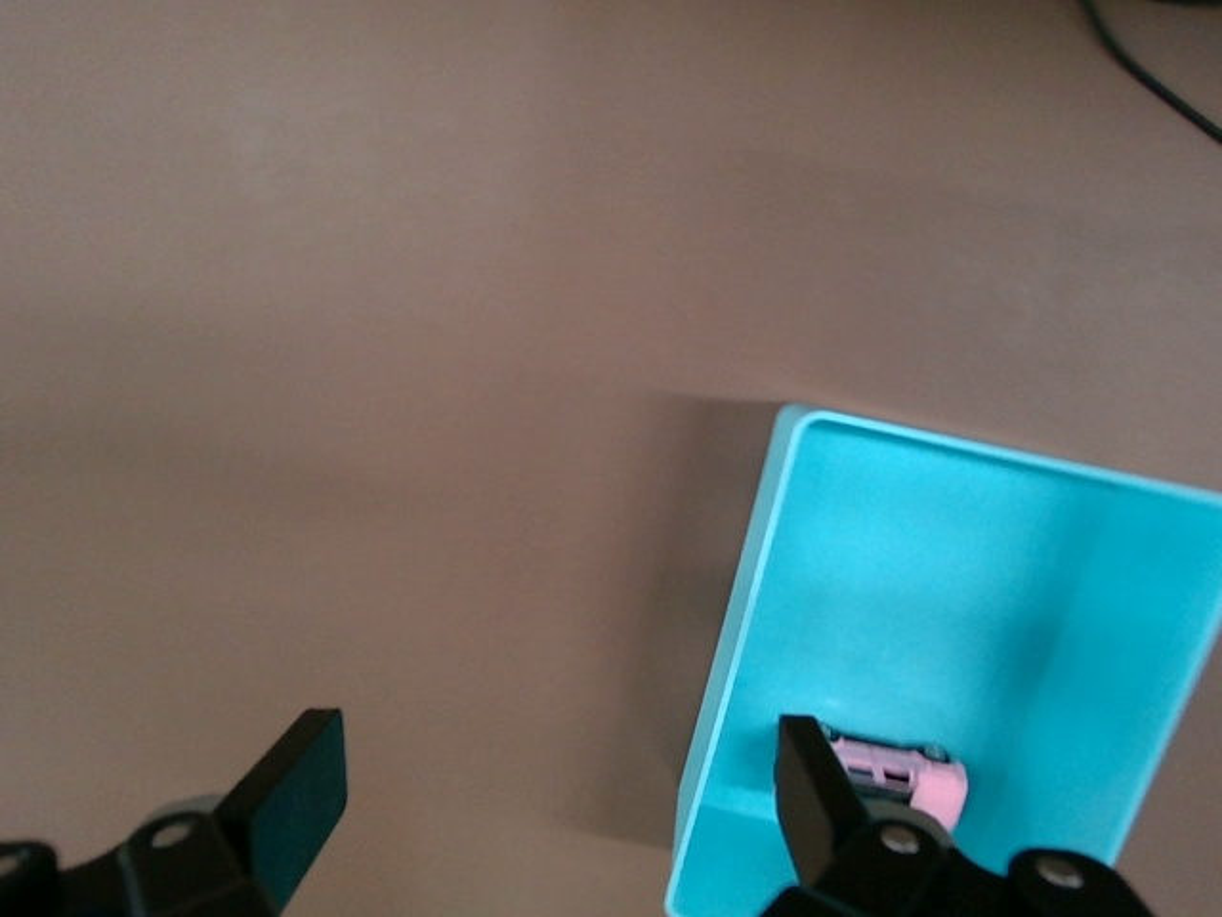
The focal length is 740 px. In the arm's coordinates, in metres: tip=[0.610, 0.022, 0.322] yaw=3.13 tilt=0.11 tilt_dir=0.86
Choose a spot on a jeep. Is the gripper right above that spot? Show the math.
Jeep: at (900, 776)
Going straight down, the gripper lands at: (629, 452)
Gap right in the picture: about 0.180 m
Gap up in the picture: about -0.211 m
Picture right, in the arm's axes = (cos(yaw), sin(yaw)) = (cos(3.13), sin(3.13)) = (-1.000, 0.012)
Picture up, in the arm's axes = (-sin(yaw), cos(yaw)) = (-0.012, -1.000)
Move = gap right * picture right + gap up * picture up = 0.180 * (-1.000, 0.012) + (-0.211) * (-0.012, -1.000) = (-0.177, 0.213) m
Goal = tip + move = (0.610, 0.022) + (-0.177, 0.213) = (0.433, 0.235) m
Distance to move = sqrt((-0.177)^2 + 0.213^2) = 0.277 m
Lined up (within 0.02 m)? 0.277 >= 0.02, so no
